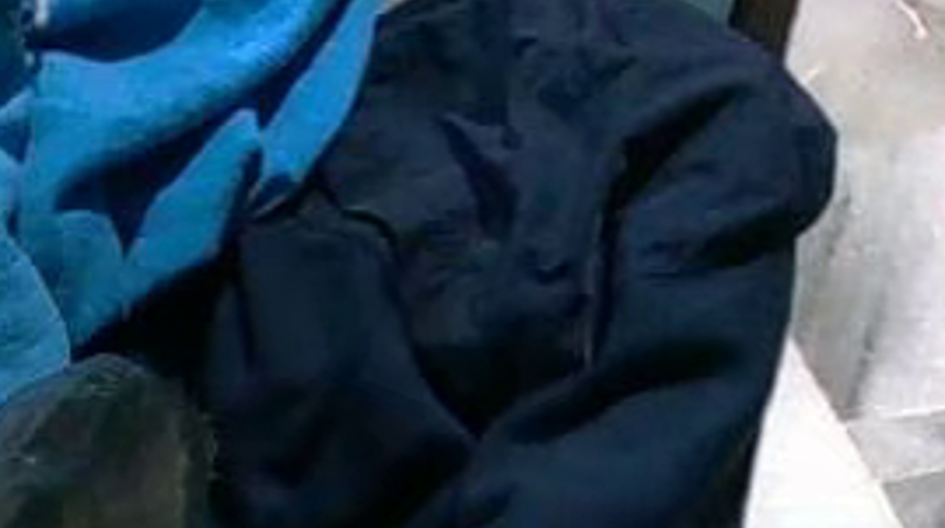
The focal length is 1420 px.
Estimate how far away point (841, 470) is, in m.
0.996
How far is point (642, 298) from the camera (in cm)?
30.2
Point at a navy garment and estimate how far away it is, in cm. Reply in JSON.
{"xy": [488, 361], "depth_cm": 31.2}
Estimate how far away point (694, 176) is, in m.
0.313
